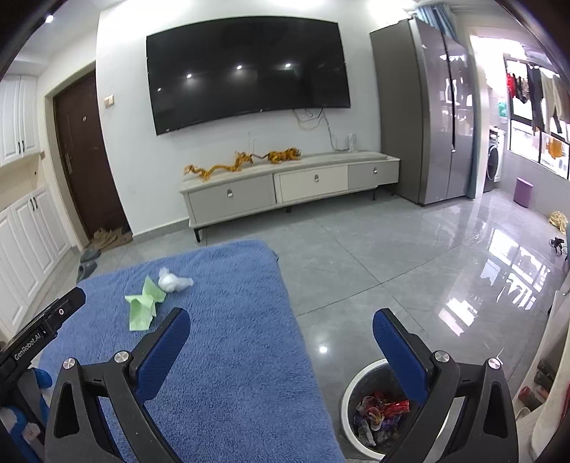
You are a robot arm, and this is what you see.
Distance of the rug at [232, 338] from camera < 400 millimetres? Yep.
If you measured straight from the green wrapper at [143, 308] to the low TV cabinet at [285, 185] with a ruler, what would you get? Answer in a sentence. The 3D distance between the green wrapper at [143, 308] and the low TV cabinet at [285, 185] comes to 1351 millimetres.
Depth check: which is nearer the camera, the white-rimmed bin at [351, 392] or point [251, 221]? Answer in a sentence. In this photo, of the white-rimmed bin at [351, 392] and point [251, 221], the one closer to the camera is the white-rimmed bin at [351, 392].
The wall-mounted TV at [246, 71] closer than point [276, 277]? Nope.
